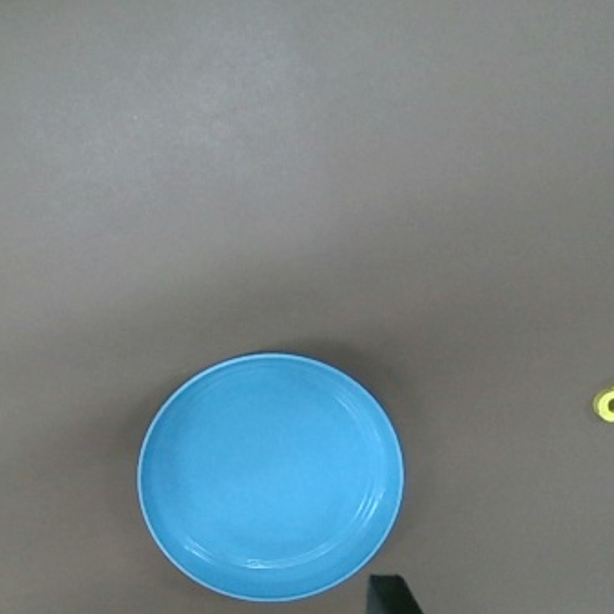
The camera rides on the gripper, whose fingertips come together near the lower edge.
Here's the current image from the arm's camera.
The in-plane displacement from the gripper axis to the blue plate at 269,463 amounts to 2 inches to the right and 3 inches down.
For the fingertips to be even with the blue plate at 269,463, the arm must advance 15 inches.
